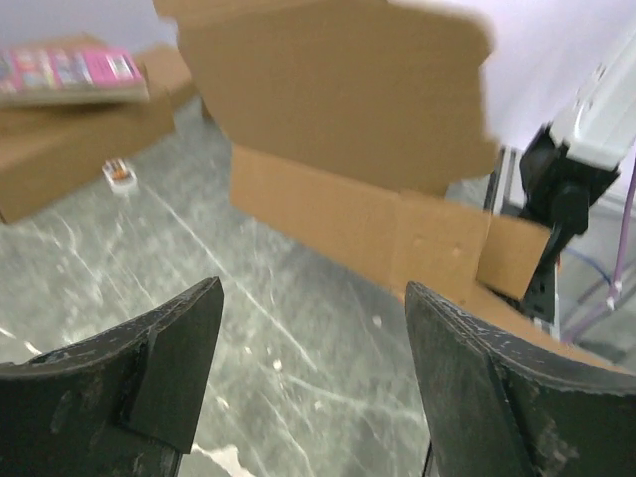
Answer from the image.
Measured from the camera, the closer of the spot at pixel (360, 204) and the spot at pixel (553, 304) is the spot at pixel (360, 204).
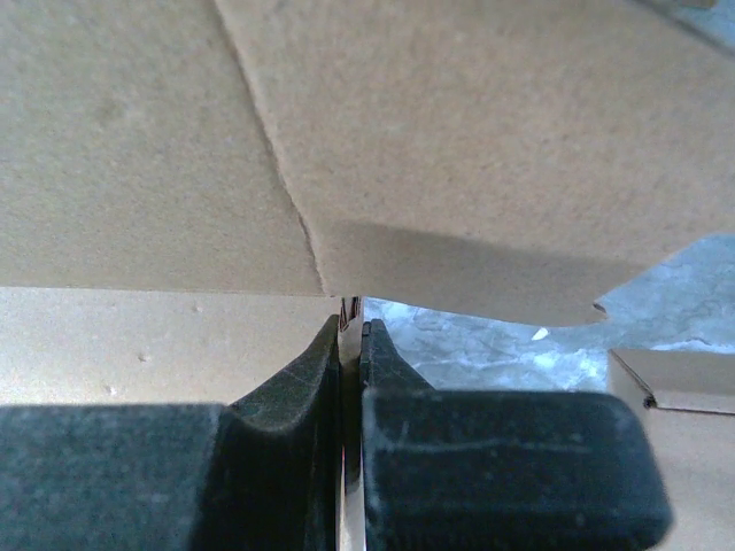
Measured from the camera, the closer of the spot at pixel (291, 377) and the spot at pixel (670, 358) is the spot at pixel (291, 377).
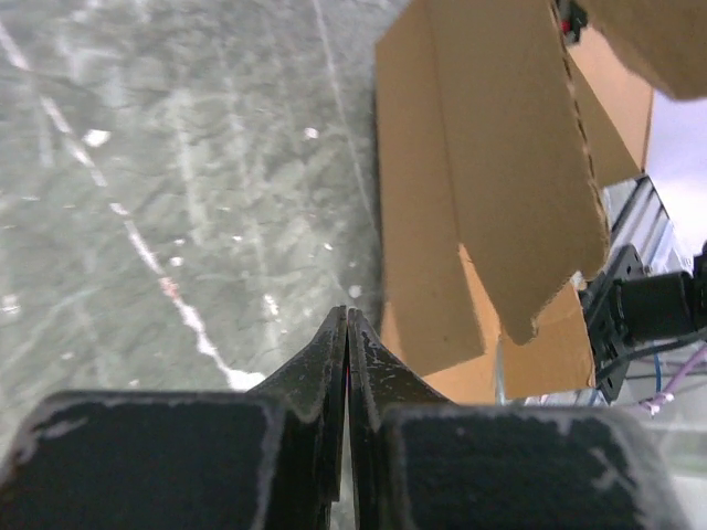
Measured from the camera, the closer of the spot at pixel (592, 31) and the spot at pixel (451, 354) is the spot at pixel (451, 354).
